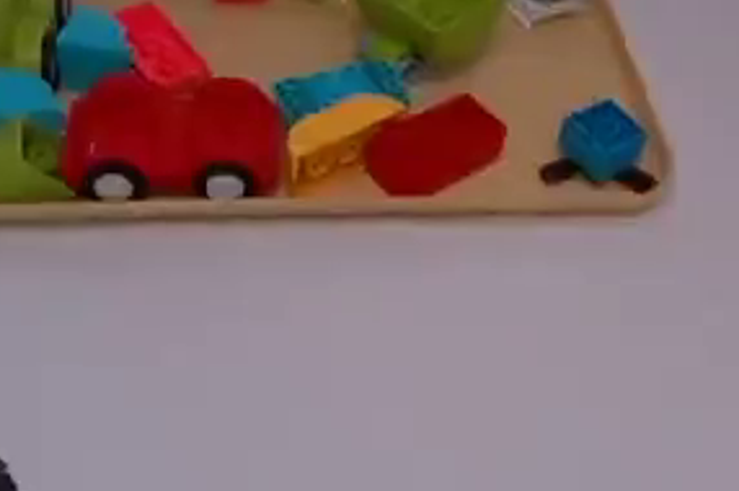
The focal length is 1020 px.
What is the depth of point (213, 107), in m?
0.470
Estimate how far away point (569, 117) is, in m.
0.509
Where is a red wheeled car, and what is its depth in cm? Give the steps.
Pixel: (205, 138)
Edges: (65, 135), (282, 135)
Span in pixels = 282 - 65 = 217 px
Actual span ≈ 9.4 cm
Depth = focal length · actual span / span in pixels = 1020 · 9.4 / 217 = 44.2 cm
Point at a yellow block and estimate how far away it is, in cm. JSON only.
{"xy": [326, 143], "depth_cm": 46.4}
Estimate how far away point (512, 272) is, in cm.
46.7
